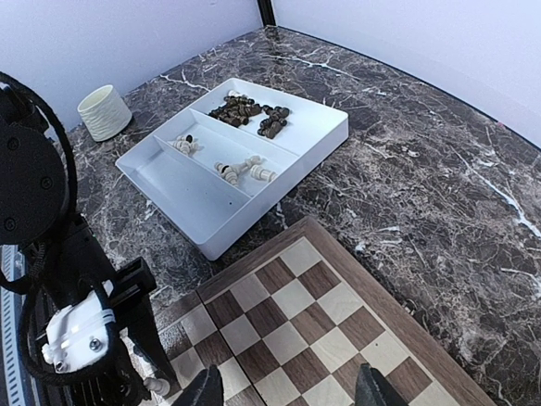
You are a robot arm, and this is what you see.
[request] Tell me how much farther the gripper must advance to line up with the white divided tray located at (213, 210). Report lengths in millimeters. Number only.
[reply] 302
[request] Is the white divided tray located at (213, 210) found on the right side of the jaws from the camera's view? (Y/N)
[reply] N
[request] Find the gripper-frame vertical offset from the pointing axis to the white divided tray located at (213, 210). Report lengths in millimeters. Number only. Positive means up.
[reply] -70
